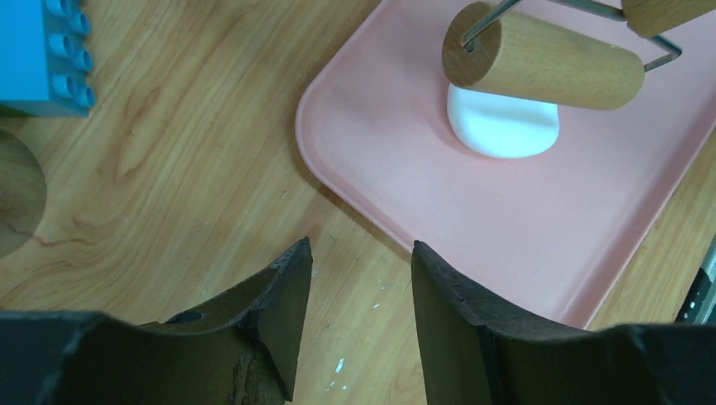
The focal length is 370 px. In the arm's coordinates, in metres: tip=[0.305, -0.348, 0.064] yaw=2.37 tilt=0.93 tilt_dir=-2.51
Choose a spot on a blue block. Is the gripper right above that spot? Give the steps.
Blue block: pixel (46, 58)
Where the gripper would land: (340, 239)
Gap right in the image ≈ -0.121 m
Gap up in the image ≈ 0.073 m
Image right, in the arm's axes = (cos(yaw), sin(yaw)) = (cos(2.37), sin(2.37)) = (-0.717, 0.697)
Image up, in the arm's axes = (-sin(yaw), cos(yaw)) = (-0.697, -0.717)
Move = gap right × image right + gap up × image up = -0.121 × (-0.717, 0.697) + 0.073 × (-0.697, -0.717) = (0.036, -0.137) m
New position = tip + move = (0.305, -0.348) + (0.036, -0.137) = (0.341, -0.485) m
Length of the move = √(0.036² + (-0.137)²) = 0.142 m
Lined up (within 0.02 m)? 0.142 ≥ 0.02, so no
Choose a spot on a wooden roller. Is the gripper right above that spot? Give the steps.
Wooden roller: pixel (533, 61)
Where the gripper would land: (340, 239)
Gap right in the image ≈ 0.055 m
Gap up in the image ≈ 0.070 m
Image right, in the arm's axes = (cos(yaw), sin(yaw)) = (cos(2.37), sin(2.37)) = (-0.717, 0.697)
Image up, in the arm's axes = (-sin(yaw), cos(yaw)) = (-0.697, -0.717)
Move = gap right × image right + gap up × image up = 0.055 × (-0.717, 0.697) + 0.070 × (-0.697, -0.717) = (-0.088, -0.012) m
New position = tip + move = (0.305, -0.348) + (-0.088, -0.012) = (0.217, -0.360) m
Length of the move = √((-0.088)² + (-0.012)²) = 0.089 m
Lined up (within 0.02 m)? 0.089 ≥ 0.02, so no
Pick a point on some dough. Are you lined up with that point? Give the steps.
Dough: pixel (506, 126)
Where the gripper would land: (340, 239)
Gap right in the image ≈ 0.088 m
Gap up in the image ≈ 0.063 m
Image right, in the arm's axes = (cos(yaw), sin(yaw)) = (cos(2.37), sin(2.37)) = (-0.717, 0.697)
Image up, in the arm's axes = (-sin(yaw), cos(yaw)) = (-0.697, -0.717)
Move = gap right × image right + gap up × image up = 0.088 × (-0.717, 0.697) + 0.063 × (-0.697, -0.717) = (-0.107, 0.016) m
New position = tip + move = (0.305, -0.348) + (-0.107, 0.016) = (0.198, -0.332) m
Length of the move = √((-0.107)² + 0.016²) = 0.108 m
Lined up (within 0.02 m)? 0.108 ≥ 0.02, so no
